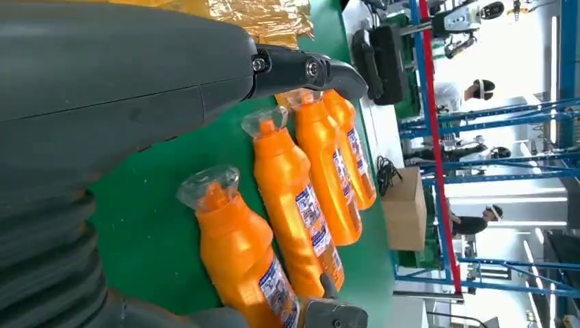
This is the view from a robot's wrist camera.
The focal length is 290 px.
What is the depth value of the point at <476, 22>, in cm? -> about 179.1 cm
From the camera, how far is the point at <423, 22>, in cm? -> about 141.2 cm
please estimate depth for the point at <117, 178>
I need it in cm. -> about 23.3 cm
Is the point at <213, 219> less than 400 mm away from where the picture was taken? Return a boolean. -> true
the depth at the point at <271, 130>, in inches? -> about 14.0 in
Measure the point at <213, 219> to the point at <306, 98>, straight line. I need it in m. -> about 0.242 m
